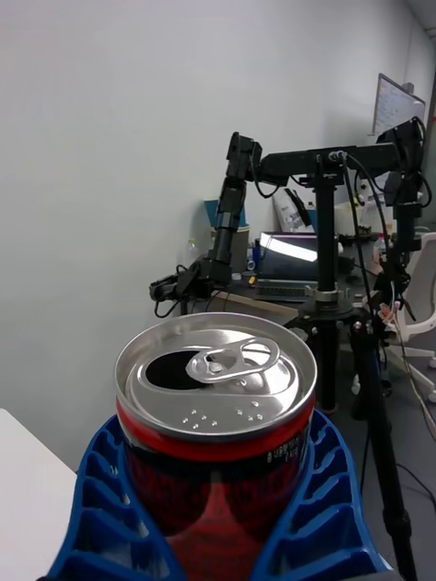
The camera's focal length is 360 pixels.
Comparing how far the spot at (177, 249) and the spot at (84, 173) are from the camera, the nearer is the spot at (84, 173).
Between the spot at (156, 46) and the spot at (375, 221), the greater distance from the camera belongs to the spot at (375, 221).
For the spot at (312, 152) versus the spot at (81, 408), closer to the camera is the spot at (312, 152).
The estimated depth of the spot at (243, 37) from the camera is 1.83m.
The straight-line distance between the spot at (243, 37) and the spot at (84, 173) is 1.22m.
